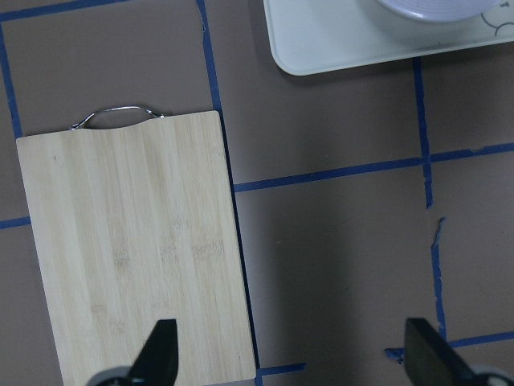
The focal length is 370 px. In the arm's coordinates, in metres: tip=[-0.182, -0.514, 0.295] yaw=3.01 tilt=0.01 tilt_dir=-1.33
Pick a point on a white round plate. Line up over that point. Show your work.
White round plate: at (454, 12)
Where the gripper would land: (270, 218)
Error right in the picture ≈ 0.209 m
Error up in the picture ≈ 0.234 m
Picture right, in the arm's axes = (cos(yaw), sin(yaw)) = (cos(3.01), sin(3.01)) = (-0.991, 0.131)
Picture up, in the arm's axes = (-sin(yaw), cos(yaw)) = (-0.131, -0.991)
Move = error right × picture right + error up × picture up = 0.209 × (-0.991, 0.131) + 0.234 × (-0.131, -0.991) = (-0.238, -0.205) m
Target = tip + move = (-0.182, -0.514) + (-0.238, -0.205) = (-0.420, -0.719) m
Length of the move = √((-0.238)² + (-0.205)²) = 0.314 m
Lined up before the move (within 0.02 m)? 0.314 ≥ 0.02, so no
